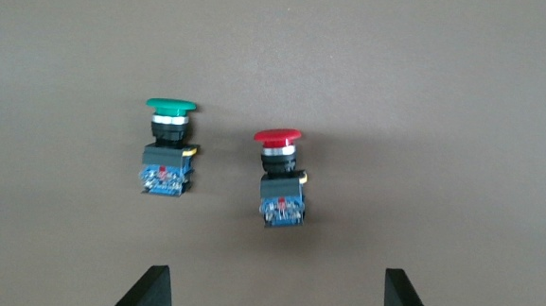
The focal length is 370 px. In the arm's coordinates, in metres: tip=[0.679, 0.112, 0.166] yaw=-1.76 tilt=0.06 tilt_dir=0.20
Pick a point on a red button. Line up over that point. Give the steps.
Red button: pixel (279, 180)
Where the gripper would land: (294, 208)
Gap right in the image ≈ -0.010 m
Gap up in the image ≈ 0.022 m
Image right, in the arm's axes = (cos(yaw), sin(yaw)) = (cos(-1.76), sin(-1.76)) = (-0.188, -0.982)
Image up, in the arm's axes = (-sin(yaw), cos(yaw)) = (0.982, -0.188)
Move = gap right × image right + gap up × image up = -0.010 × (-0.188, -0.982) + 0.022 × (0.982, -0.188) = (0.023, 0.006) m
New position = tip + move = (0.679, 0.112) + (0.023, 0.006) = (0.702, 0.118) m
Distance to move = √(0.023² + 0.006²) = 0.024 m
Lined up already (within 0.02 m)? 0.024 ≥ 0.02, so no
